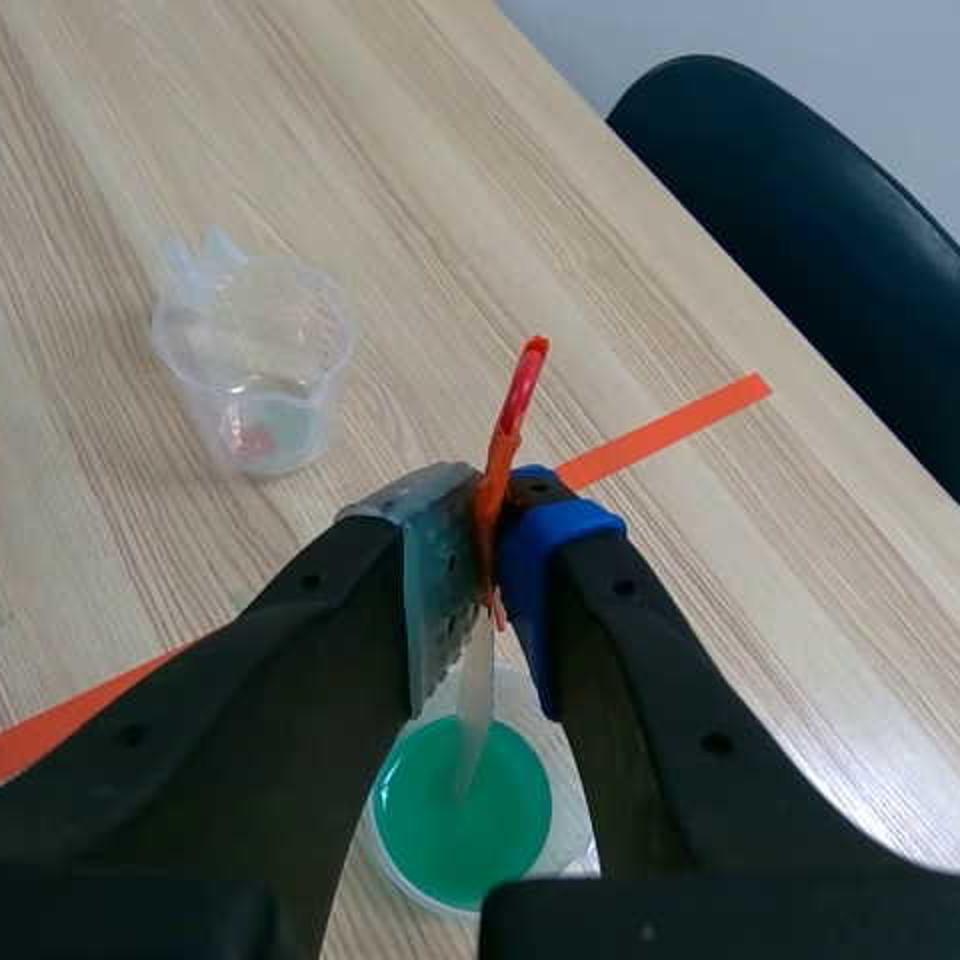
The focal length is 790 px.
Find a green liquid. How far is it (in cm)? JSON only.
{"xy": [457, 851], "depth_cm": 34.8}
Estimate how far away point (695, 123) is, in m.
0.646
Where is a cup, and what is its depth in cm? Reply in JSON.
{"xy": [253, 335], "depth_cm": 47.3}
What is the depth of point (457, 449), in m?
0.469
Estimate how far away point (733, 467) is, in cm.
51.3
